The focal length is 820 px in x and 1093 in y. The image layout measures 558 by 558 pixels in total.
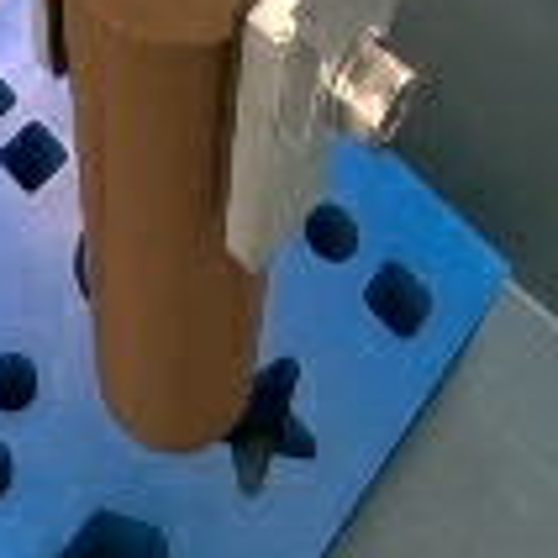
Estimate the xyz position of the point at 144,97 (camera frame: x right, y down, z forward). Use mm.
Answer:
(-20, -20, 119)

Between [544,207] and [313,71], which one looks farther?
[544,207]

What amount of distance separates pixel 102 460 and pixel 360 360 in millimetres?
101

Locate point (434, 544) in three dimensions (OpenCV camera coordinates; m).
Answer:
(0.061, 0.081, 0.348)

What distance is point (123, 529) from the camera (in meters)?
0.28

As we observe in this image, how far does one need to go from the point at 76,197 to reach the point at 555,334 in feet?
0.74

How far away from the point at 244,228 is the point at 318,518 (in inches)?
6.80

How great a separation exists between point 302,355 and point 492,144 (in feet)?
0.43

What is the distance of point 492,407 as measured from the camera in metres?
0.38

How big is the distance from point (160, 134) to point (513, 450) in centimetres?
28.5

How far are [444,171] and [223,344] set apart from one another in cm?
26.4

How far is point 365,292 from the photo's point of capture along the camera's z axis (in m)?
0.33

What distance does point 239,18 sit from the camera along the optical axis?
113 mm

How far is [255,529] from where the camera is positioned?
28.1 cm

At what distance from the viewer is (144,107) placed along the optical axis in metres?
0.12

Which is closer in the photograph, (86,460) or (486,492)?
(86,460)

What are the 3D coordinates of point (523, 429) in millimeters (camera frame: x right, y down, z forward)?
(104, 49, 378)

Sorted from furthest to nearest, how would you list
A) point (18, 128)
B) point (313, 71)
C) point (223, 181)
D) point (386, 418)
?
point (18, 128), point (386, 418), point (223, 181), point (313, 71)

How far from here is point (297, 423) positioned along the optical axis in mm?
304

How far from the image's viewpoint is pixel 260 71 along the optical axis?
0.11 metres

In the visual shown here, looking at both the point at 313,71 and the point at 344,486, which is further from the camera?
the point at 344,486

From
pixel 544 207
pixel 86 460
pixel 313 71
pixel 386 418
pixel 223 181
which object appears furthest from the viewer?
pixel 544 207

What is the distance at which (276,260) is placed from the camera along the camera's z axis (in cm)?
32.9
